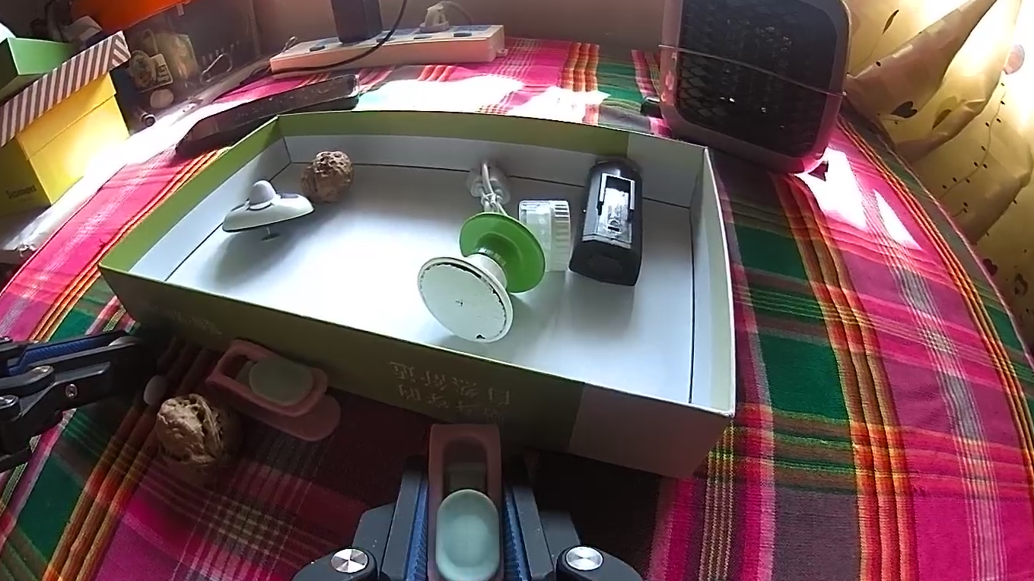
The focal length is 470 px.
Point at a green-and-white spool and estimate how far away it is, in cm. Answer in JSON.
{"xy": [486, 276], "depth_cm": 13.5}
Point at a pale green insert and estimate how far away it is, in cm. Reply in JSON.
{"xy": [465, 519], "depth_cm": 10.4}
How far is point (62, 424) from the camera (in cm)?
15.6
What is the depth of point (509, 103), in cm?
30.2
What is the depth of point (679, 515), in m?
0.117
